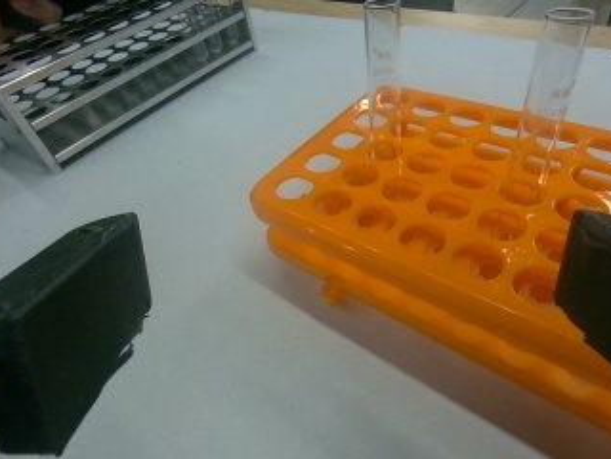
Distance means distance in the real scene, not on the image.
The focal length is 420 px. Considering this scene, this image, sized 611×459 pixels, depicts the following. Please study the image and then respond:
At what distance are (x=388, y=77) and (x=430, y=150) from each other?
0.041m

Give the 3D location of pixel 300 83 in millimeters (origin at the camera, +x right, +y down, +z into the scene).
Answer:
(-4, -134, 382)

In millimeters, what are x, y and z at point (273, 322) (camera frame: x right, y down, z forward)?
(-15, 46, 205)

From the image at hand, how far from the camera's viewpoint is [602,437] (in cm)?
14.5

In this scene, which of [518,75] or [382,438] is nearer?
[382,438]

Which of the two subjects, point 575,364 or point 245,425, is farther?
point 245,425

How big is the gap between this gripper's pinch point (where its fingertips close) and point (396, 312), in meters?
0.073

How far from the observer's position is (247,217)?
10.39 inches

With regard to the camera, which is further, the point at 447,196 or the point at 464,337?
the point at 447,196

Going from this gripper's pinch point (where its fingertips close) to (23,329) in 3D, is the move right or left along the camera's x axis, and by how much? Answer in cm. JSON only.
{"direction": "left", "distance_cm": 5.1}

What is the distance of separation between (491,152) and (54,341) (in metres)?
0.190

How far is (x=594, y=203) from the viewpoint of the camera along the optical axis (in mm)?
161

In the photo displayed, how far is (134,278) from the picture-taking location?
0.081 meters

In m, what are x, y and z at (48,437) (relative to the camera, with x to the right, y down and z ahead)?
(-0.037, 0.030, 0.062)

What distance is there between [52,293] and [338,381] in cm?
13.9

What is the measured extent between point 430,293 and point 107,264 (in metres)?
0.113

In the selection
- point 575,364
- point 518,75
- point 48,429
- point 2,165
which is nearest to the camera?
point 48,429

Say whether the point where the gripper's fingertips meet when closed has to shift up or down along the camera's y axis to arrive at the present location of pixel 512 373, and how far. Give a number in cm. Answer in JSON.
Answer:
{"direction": "down", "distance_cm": 4.6}

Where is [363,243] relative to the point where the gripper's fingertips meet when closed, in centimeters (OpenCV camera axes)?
(1.0, -0.1, 5.4)

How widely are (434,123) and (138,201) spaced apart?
203 millimetres

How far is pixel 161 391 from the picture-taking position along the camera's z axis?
0.190m

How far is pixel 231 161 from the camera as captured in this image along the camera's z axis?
12.22 inches

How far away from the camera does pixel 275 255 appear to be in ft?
0.710

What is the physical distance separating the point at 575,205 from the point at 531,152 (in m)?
0.028

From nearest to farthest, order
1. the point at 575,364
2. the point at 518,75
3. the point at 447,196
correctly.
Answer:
the point at 575,364, the point at 447,196, the point at 518,75

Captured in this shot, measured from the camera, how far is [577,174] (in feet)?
0.578

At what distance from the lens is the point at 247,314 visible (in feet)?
0.693
